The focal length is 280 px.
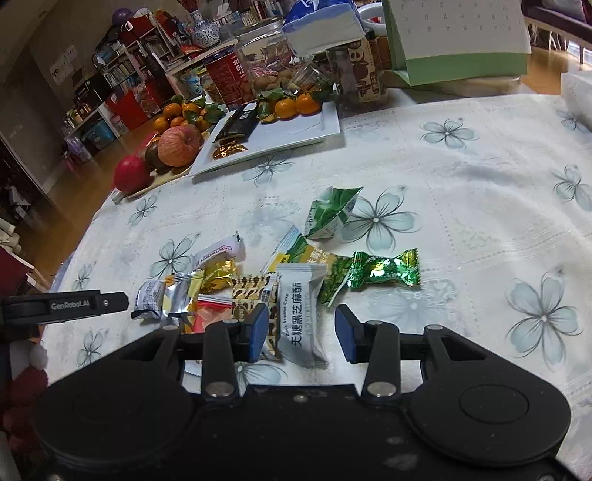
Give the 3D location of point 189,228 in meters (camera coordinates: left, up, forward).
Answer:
(0.152, 0.020, 0.352)

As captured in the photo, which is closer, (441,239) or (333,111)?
(441,239)

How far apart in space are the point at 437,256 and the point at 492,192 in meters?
0.104

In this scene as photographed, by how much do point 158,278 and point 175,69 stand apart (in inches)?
95.78

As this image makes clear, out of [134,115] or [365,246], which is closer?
[365,246]

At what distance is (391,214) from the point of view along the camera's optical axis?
0.854 ft

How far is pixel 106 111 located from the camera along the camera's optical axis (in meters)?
2.256

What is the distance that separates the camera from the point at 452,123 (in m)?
0.319

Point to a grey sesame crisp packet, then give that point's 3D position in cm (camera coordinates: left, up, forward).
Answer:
(302, 315), at (0.0, -5.1, 19.4)

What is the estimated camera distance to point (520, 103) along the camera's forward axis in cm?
30.3

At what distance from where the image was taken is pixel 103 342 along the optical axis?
275 millimetres

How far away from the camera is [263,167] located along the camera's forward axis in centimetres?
37.7

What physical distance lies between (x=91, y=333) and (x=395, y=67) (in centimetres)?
64.4

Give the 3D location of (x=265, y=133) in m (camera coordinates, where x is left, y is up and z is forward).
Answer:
(0.064, 0.188, 0.444)

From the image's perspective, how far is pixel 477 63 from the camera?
30.6 cm

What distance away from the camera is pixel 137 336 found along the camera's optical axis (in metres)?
0.265

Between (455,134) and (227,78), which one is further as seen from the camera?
(227,78)

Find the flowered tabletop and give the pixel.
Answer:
(462,207)

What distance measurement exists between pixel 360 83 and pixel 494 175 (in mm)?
238
